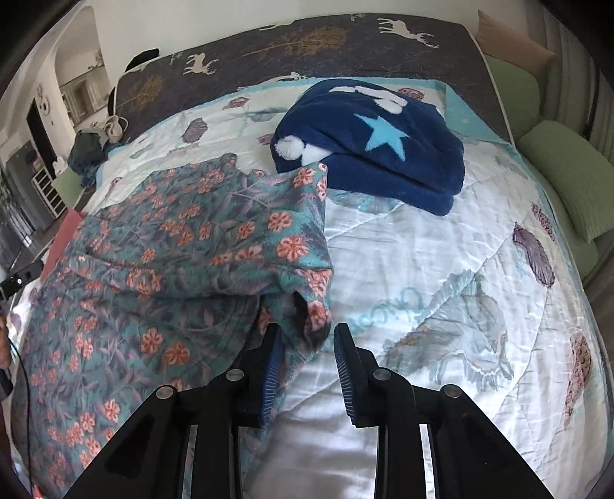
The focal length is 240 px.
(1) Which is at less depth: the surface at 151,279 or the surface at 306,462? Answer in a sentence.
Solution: Depth-wise, of the surface at 151,279 and the surface at 306,462, the nearer is the surface at 306,462.
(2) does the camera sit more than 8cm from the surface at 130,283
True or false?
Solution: True
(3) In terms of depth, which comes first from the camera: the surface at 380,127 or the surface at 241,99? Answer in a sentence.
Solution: Comparing the surface at 380,127 with the surface at 241,99, the nearer to the camera is the surface at 380,127.
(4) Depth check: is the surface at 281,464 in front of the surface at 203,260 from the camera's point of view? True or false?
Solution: True
